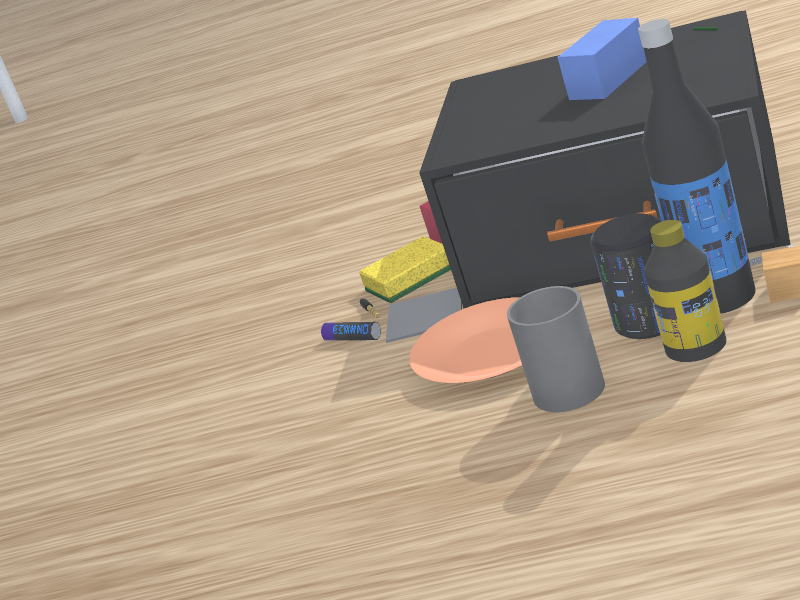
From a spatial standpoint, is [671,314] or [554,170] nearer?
[671,314]

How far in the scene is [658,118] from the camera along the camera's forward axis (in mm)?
1430

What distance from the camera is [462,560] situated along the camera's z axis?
4.170 feet

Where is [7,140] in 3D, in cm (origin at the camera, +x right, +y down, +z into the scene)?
(-78.0, -31.7, 294.2)

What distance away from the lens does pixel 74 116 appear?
2.947 m

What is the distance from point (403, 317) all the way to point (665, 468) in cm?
48.5

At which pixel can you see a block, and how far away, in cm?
(602, 59), 162.8 cm

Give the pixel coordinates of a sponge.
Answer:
(405,269)

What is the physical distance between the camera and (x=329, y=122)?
2424 mm

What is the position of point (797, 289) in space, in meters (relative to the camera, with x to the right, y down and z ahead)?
(0.397, -0.010, 1.479)

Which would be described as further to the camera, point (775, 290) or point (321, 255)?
point (321, 255)

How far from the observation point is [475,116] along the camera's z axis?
1.715m

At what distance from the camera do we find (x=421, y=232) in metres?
1.915

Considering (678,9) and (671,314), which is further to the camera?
(678,9)

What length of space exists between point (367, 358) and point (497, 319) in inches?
6.03

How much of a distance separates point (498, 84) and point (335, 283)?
320mm

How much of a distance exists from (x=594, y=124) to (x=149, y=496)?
611 mm

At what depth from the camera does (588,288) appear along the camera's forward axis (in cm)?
163.8

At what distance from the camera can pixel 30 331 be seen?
2.026 m
